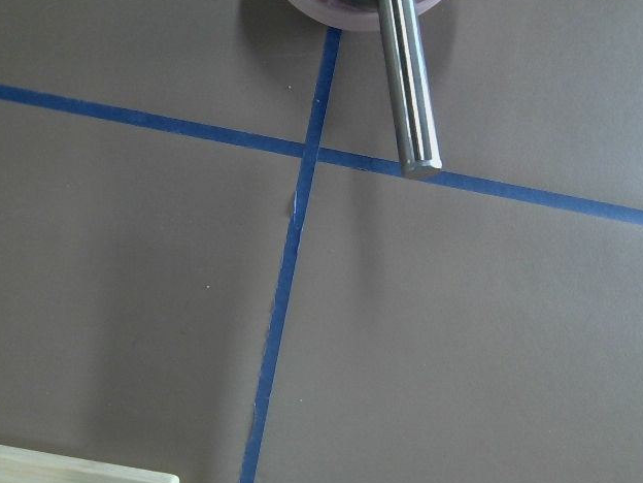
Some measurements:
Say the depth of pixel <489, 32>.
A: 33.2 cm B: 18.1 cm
A: 33.2 cm

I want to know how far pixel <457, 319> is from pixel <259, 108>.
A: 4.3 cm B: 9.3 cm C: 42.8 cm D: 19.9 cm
D: 19.9 cm

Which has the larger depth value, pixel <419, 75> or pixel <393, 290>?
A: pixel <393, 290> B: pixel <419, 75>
A: pixel <393, 290>

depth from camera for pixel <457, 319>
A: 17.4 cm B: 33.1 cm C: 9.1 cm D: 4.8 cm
B: 33.1 cm

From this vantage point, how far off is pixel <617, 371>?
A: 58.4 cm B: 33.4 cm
B: 33.4 cm

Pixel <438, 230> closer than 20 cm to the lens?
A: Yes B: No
B: No

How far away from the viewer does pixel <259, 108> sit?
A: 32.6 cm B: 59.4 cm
A: 32.6 cm

